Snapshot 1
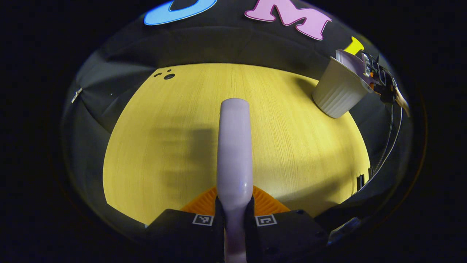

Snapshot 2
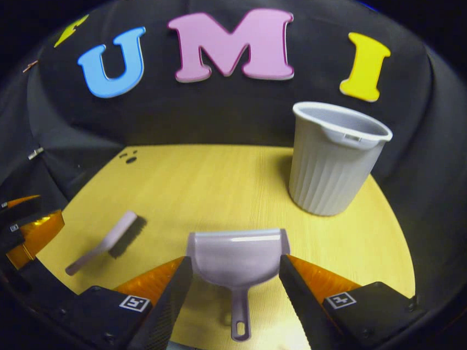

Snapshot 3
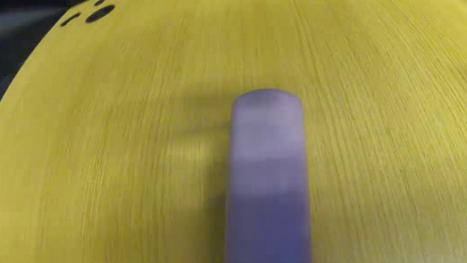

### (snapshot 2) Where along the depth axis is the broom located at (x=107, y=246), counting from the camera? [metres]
0.258 m.

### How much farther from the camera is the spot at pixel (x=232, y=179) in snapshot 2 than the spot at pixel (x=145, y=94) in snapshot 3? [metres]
0.281 m.

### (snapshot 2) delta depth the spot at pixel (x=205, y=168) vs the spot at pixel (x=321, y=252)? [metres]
0.274 m.

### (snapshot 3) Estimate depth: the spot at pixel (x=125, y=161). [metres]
0.203 m.

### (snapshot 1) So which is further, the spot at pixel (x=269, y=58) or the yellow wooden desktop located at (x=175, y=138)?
The spot at pixel (x=269, y=58).

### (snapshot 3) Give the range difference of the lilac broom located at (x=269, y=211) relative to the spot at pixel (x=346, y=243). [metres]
-0.022 m.

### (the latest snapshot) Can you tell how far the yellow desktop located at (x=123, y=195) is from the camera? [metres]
0.185 m.

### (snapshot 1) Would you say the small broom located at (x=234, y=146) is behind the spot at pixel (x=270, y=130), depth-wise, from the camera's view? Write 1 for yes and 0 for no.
0

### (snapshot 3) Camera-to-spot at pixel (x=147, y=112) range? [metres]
0.227 m.

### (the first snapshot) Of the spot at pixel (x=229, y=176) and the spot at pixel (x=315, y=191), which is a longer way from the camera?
The spot at pixel (x=315, y=191).

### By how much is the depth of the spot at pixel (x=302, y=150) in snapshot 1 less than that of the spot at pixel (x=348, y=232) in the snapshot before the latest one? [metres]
0.063 m.

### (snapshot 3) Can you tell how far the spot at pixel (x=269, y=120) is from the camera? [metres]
0.142 m.

